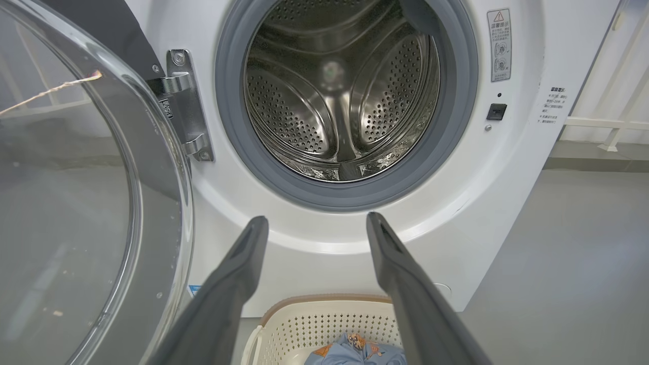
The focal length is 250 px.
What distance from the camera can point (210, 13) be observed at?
27.2 centimetres

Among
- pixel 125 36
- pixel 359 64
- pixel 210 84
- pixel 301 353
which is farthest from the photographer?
pixel 359 64

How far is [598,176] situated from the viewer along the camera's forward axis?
110.7 cm

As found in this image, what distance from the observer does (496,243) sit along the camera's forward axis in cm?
44.4

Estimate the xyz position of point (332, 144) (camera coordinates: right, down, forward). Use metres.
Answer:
(0.031, -0.096, 0.739)

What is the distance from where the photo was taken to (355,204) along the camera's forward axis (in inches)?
16.23

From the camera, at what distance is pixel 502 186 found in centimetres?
37.9

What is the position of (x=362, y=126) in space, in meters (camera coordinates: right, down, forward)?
(0.118, -0.145, 0.726)

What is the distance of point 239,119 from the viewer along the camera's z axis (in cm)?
33.9

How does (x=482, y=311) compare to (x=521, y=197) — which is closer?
(x=521, y=197)

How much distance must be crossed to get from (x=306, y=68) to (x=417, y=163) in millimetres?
407

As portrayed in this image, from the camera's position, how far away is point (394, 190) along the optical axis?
1.301 feet

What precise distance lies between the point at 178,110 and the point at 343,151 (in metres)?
0.510

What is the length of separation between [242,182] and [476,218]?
387 millimetres

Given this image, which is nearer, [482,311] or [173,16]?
[173,16]

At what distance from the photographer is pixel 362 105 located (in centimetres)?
69.2

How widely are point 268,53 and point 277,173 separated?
0.386 metres
